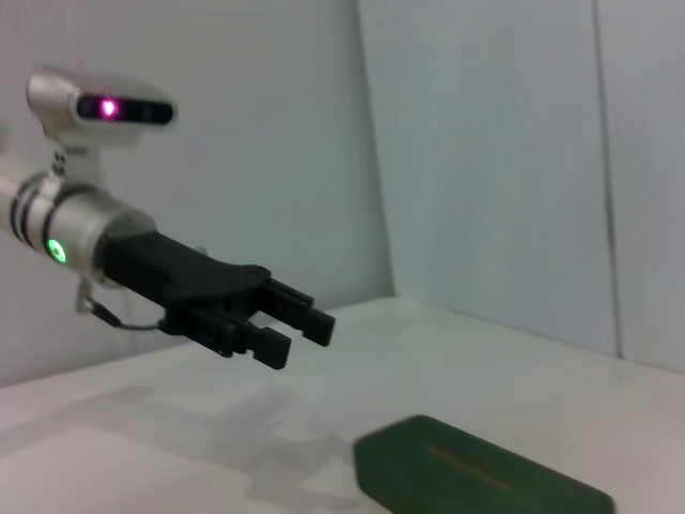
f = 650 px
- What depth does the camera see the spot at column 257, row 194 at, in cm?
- 88.1 cm.
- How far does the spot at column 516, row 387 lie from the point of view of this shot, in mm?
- 600 mm.
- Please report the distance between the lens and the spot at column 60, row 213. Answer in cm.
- 41.5 cm.
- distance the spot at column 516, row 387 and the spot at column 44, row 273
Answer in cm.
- 53.7 cm.
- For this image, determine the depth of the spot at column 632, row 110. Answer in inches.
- 22.5 in.
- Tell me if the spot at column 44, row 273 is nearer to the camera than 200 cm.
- Yes.
